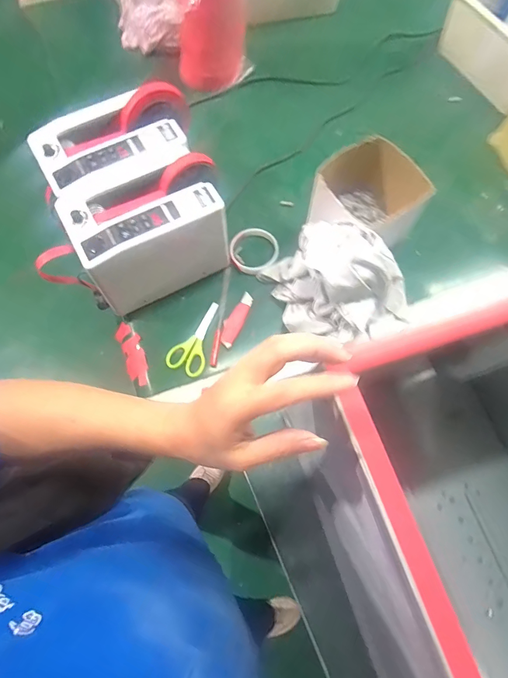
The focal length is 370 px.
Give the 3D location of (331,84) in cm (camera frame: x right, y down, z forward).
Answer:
(16.5, -53.6, 81.0)

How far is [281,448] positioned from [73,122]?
60.2 centimetres

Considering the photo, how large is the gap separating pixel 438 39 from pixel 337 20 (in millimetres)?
218

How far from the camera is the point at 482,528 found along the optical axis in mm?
505

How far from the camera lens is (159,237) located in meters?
0.510

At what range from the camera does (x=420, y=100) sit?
80.0 cm

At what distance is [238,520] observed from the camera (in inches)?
46.55

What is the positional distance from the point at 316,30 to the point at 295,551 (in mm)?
1013

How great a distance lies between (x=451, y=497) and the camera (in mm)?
521

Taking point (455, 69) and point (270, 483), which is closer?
point (270, 483)

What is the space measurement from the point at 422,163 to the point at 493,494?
639 millimetres

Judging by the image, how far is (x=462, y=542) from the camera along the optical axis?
49.8cm

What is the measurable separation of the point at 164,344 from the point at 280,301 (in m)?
0.203

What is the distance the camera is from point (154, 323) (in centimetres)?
60.9

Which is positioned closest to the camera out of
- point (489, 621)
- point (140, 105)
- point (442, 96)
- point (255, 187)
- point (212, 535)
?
point (489, 621)

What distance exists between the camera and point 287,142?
31.32 inches

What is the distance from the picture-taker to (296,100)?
812 mm

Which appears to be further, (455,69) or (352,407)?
(455,69)

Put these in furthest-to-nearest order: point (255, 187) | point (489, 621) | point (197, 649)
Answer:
point (255, 187) → point (489, 621) → point (197, 649)

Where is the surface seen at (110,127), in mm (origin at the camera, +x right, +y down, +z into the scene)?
(-219, -321, 576)

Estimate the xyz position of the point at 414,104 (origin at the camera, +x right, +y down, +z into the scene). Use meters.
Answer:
(0.336, -0.489, 0.800)

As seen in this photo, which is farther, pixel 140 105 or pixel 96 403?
pixel 140 105

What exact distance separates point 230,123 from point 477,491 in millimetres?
798
